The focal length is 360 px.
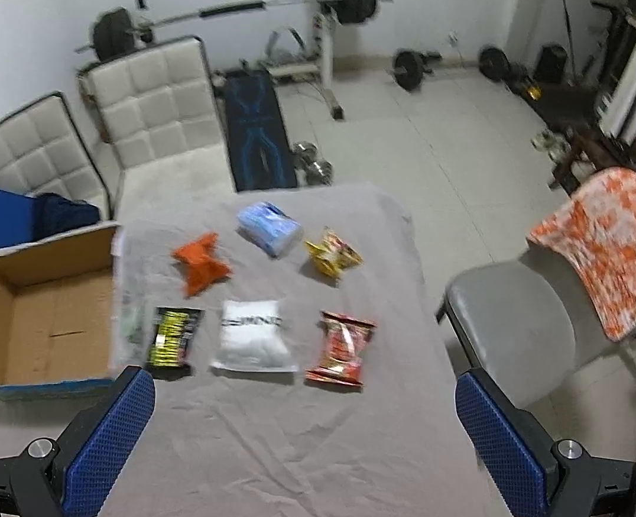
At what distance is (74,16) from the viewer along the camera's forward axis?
1.37 m

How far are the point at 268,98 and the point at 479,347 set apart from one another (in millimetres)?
1582

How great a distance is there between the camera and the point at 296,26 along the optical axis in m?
1.91

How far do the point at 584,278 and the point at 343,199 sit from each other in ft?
2.29

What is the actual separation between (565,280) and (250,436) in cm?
92.0

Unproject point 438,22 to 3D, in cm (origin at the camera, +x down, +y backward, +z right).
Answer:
(-164.4, -206.1, 85.0)

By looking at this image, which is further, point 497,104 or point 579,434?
point 497,104

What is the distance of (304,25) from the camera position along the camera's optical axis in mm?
1905

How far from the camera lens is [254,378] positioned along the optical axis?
19.91 inches

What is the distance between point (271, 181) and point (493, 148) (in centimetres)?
132.6

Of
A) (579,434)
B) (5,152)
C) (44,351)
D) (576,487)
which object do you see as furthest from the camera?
(579,434)

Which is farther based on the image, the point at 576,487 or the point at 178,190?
the point at 178,190

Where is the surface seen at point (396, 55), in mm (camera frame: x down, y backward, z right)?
(-1323, -2084, 523)

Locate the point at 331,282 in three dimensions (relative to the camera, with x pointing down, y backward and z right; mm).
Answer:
(39, -593, 22)

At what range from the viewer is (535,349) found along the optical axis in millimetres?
825

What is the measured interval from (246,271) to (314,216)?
0.537 feet

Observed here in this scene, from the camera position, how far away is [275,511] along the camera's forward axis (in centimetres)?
39.8

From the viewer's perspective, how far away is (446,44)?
2232 millimetres

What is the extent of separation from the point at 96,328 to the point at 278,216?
37.4cm

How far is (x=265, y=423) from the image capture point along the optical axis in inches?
18.44

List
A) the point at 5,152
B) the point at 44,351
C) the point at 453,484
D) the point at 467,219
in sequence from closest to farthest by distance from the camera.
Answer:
the point at 453,484 < the point at 44,351 < the point at 5,152 < the point at 467,219

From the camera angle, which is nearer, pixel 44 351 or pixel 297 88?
pixel 44 351

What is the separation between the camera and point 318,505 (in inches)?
15.95
